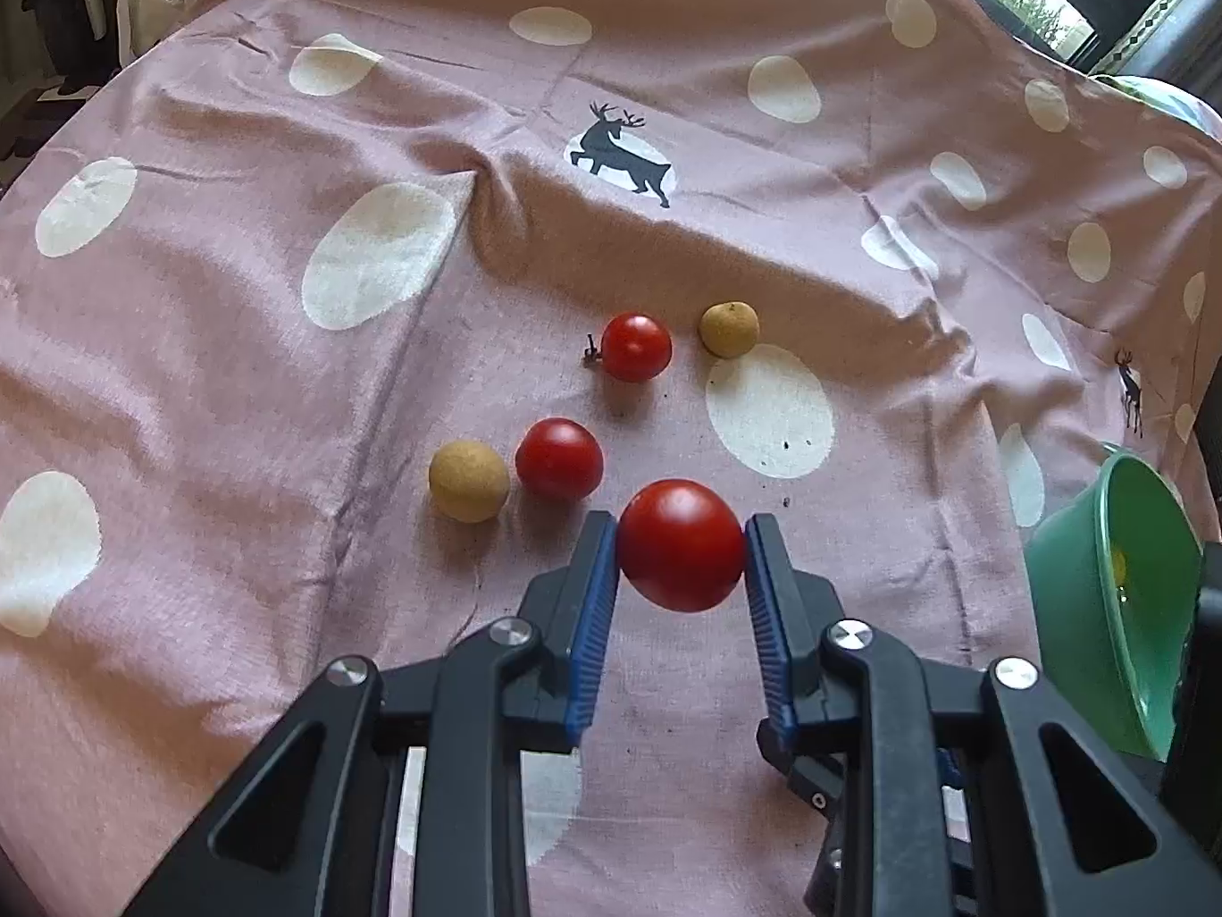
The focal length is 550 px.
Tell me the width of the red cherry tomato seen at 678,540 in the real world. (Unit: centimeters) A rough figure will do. ~3 cm
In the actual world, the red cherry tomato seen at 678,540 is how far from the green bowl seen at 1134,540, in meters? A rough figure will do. ~0.35 m
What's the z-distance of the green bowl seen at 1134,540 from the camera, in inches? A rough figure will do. ~10 in
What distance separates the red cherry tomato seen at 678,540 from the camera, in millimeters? ~109 mm
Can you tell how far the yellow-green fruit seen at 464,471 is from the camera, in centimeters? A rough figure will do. ~16 cm
